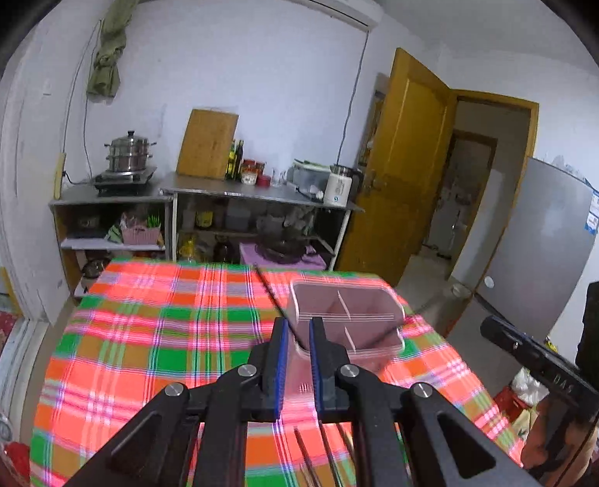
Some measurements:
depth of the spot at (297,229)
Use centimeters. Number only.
172

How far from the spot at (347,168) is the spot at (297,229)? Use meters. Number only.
0.59

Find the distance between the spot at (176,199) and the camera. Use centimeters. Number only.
105

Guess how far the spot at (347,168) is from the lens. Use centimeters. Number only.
135

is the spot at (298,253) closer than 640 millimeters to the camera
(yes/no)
No

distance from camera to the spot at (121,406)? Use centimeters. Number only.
18

